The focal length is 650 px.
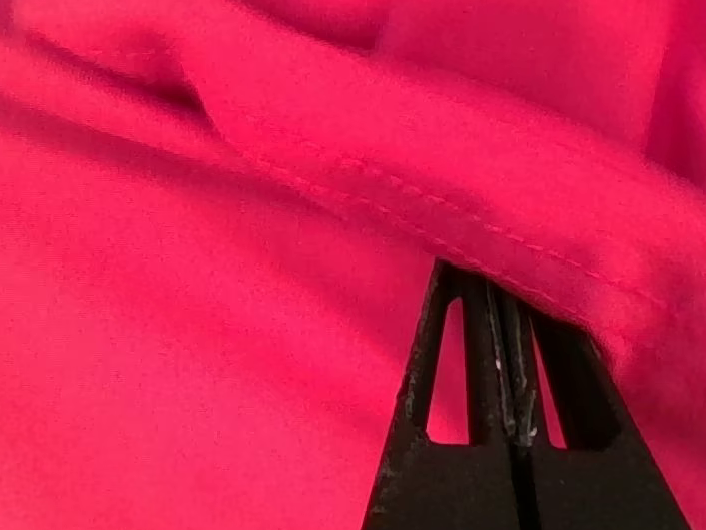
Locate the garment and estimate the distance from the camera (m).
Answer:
(90, 337), 0.137 m

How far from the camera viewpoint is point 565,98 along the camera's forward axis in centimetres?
10.9

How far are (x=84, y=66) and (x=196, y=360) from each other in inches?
2.31

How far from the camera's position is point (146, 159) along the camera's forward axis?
12.6 cm

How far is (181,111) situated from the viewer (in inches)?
4.74

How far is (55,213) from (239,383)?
0.157 feet

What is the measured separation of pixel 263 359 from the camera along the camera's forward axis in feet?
0.43

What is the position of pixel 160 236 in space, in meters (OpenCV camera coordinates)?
(-0.036, -0.005, 0.128)

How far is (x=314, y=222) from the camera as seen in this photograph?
0.410ft

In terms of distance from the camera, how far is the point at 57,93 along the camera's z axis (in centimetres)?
12.1

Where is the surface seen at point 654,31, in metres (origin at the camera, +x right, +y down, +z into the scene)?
(0.052, -0.041, 0.105)

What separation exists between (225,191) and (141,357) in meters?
0.04

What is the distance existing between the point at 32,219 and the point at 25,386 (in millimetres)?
36

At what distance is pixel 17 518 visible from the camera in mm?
153

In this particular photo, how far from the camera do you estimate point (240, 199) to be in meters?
0.12
